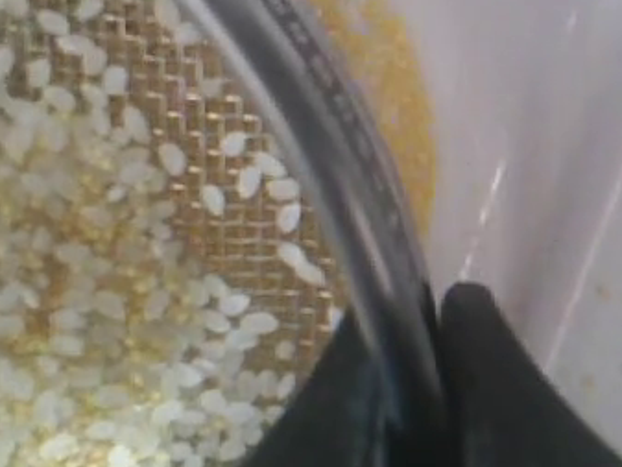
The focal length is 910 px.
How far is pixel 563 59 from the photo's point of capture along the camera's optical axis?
138 millimetres

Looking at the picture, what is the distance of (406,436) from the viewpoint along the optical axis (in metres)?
0.094

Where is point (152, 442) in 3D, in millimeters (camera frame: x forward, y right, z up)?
(149, -24, -32)

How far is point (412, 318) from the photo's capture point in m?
0.090

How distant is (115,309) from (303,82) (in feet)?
0.244

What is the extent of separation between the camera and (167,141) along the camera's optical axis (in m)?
0.135

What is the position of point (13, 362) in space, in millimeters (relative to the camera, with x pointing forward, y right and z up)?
(149, -45, -19)

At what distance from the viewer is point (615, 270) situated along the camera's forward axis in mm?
151

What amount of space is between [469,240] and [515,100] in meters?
0.025

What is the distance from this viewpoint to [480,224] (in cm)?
15.0

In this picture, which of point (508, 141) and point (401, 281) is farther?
point (508, 141)

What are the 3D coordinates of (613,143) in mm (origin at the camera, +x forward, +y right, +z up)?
(141, 48, 14)

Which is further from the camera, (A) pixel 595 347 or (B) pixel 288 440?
(A) pixel 595 347

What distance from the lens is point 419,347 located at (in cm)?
9.1

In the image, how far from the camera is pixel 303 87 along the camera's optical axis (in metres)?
0.080

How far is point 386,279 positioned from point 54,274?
7.2 centimetres

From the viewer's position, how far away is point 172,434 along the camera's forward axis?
0.487ft

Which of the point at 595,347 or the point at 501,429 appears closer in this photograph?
the point at 501,429

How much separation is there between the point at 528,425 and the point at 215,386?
7.2cm

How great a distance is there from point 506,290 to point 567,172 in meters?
0.023

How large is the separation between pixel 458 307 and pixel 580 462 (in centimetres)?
3.3
